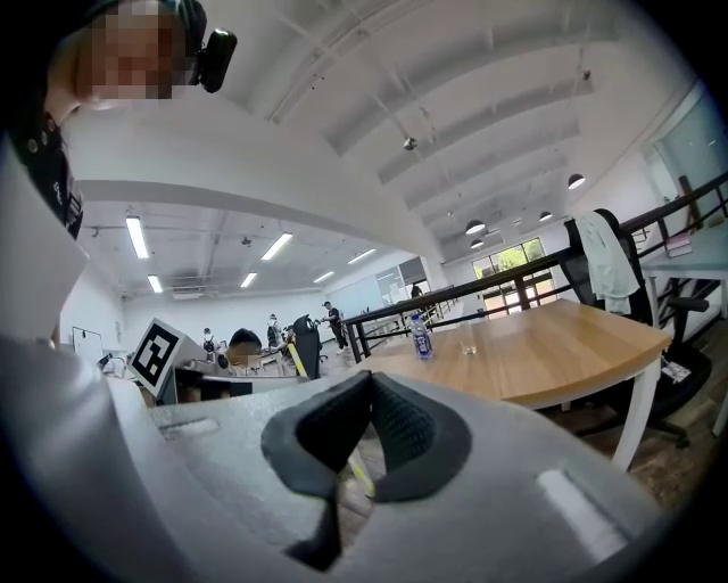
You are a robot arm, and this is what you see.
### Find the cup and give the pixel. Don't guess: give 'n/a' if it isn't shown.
(468, 347)

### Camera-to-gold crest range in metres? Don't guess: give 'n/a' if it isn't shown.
n/a

